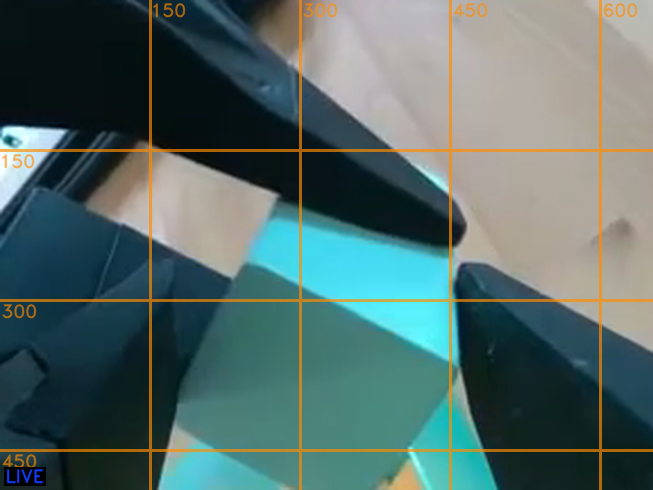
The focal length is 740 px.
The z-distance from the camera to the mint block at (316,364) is 10.1 cm.
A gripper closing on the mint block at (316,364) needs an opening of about 3.2 cm.
